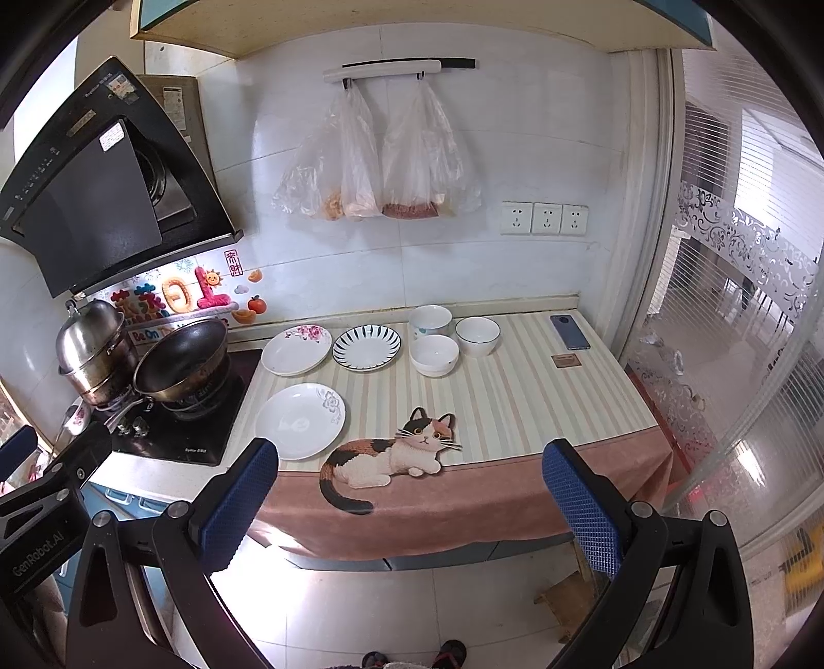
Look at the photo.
- in camera coordinates (x forward, y left, z up), what is the position of the phone? use cm.
= (86.1, -46.9, 4.1)
- Measured from the camera, what are the coordinates of the grey flower along x forward, y left, z up? Please use cm.
= (69.7, 25.2, -17.2)
- Where in 3D space is the small card, relative to the camera? Use the camera axes x forward, y left, z up and give the answer in cm.
= (77.8, -41.3, -3.8)
